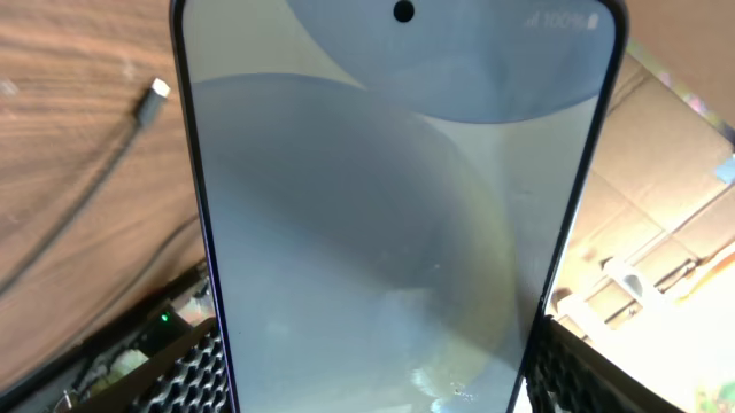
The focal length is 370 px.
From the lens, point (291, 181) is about 7 centimetres away.
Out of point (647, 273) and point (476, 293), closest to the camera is point (476, 293).
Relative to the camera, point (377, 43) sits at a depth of 6 centimetres.
